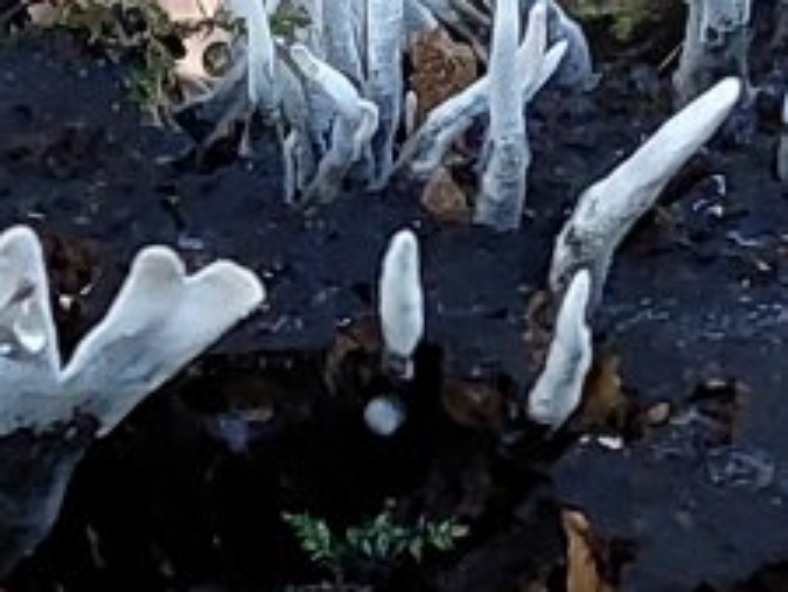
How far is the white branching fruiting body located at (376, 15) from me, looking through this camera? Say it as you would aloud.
twenty-seven centimetres

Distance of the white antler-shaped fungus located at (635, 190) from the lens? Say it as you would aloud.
twenty-five centimetres

